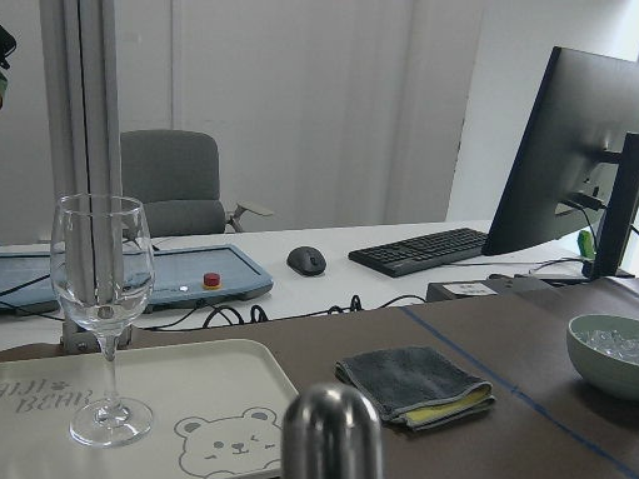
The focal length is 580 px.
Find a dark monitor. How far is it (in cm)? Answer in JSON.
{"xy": [577, 156], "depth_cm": 97.1}
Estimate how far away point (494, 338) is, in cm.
73.6
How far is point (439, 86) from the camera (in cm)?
219.9
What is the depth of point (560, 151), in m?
0.921
